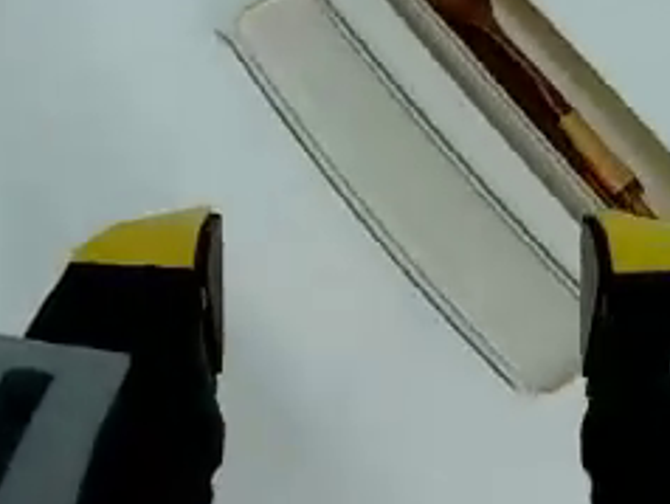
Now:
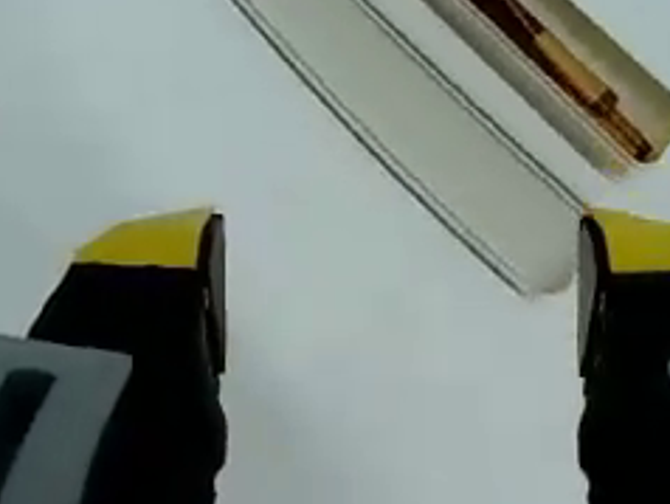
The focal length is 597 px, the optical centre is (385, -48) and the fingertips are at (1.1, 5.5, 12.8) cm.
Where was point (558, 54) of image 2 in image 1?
[583, 138]
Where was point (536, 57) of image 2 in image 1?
[558, 141]
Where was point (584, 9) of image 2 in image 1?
[614, 87]
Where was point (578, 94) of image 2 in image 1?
[601, 183]
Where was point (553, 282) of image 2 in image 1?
[551, 382]
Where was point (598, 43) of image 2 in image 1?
[627, 126]
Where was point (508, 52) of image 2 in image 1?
[528, 132]
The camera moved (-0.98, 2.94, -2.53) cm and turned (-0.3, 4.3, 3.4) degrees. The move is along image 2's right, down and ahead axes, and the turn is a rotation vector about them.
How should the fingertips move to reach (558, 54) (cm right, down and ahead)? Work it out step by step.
In image 1: (583, 138)
Lens distortion: too large to triangulate
Depth ≈ 29.5 cm
Right of the camera ≈ 8.9 cm
Down from the camera ≈ 5.3 cm
Offset = (right, down, depth) - fingertips = (8.9, 5.3, 29.5) - (1.1, 5.5, 12.8) = (7.8, -0.2, 16.7) cm
Between the fingers? no
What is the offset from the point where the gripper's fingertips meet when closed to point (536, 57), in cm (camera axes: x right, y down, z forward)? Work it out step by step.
In image 1: (558, 141)
Lens distortion: too large to triangulate
Depth ≈ 29.1 cm
Right of the camera ≈ 7.6 cm
Down from the camera ≈ 5.3 cm
Offset = (right, down, depth) - fingertips = (7.6, 5.3, 29.1) - (1.1, 5.5, 12.8) = (6.5, -0.2, 16.3) cm
Between the fingers? no
